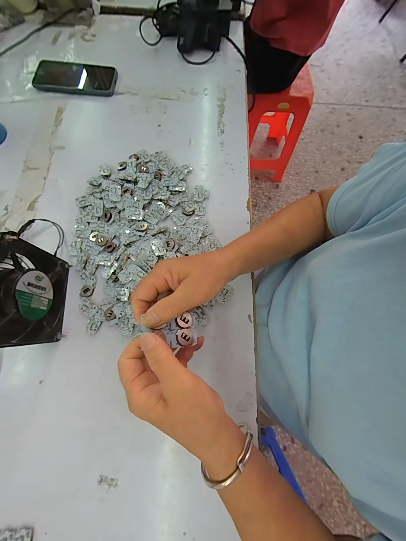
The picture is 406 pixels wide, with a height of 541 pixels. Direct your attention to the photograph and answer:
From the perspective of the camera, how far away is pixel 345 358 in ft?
0.68

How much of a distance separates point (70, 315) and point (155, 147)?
0.33 metres

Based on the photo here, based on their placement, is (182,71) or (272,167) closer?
(182,71)

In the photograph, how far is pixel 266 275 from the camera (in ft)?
1.14

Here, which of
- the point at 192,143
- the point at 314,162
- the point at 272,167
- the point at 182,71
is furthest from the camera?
the point at 314,162

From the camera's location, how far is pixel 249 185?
380 millimetres

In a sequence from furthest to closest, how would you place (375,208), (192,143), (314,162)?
(314,162), (192,143), (375,208)

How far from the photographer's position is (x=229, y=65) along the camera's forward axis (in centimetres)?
46.1

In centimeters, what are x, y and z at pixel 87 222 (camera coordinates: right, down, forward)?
(-19.2, -7.9, 34.2)

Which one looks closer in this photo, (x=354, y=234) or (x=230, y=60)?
(x=354, y=234)

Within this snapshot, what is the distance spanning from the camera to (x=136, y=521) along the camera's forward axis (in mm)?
248

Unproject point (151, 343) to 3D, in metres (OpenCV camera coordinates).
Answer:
(-0.046, 0.065, 0.185)

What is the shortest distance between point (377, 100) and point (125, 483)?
9.472ft

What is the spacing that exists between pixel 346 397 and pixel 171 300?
192 millimetres

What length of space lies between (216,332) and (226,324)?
19 mm

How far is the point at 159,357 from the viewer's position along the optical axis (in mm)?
175

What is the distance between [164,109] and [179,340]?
0.45 m

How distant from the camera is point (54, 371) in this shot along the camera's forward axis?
0.949 feet

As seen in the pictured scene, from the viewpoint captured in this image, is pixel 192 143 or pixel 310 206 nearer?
pixel 310 206

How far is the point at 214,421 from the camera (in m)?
0.17

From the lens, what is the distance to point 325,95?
5.487 ft

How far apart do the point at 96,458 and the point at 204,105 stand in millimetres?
620

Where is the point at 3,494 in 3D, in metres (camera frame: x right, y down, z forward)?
(-0.243, 0.273, 0.251)
